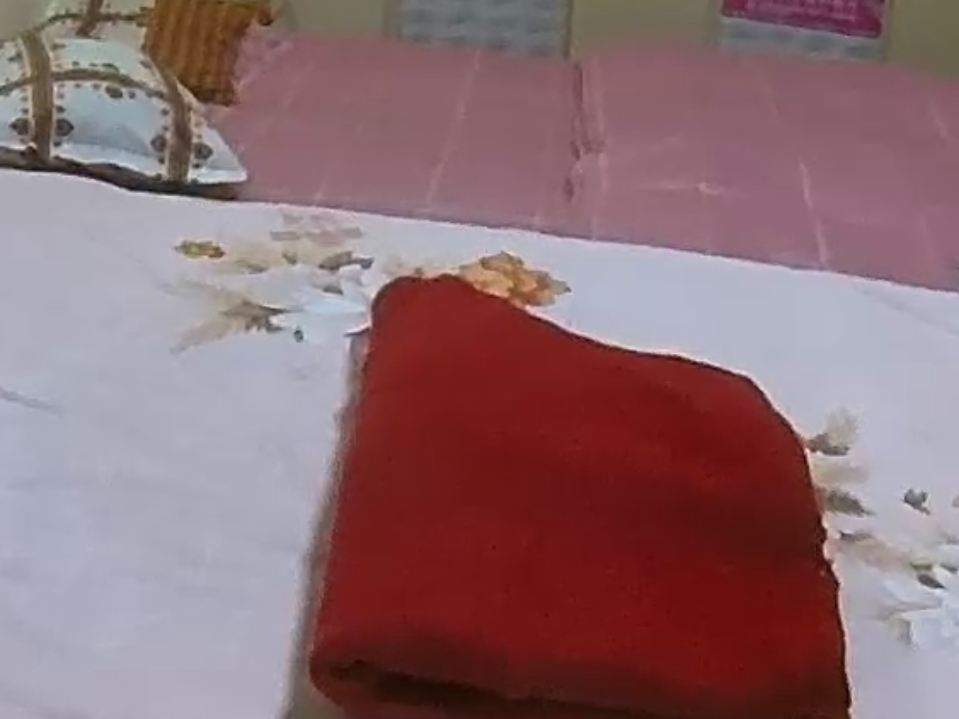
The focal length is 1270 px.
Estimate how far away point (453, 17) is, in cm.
277.8
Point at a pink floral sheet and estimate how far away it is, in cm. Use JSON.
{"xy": [5, 474], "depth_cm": 60.8}
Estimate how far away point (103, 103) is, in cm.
162.0
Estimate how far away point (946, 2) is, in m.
2.504
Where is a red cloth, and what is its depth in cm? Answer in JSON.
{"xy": [573, 542], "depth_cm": 50.8}
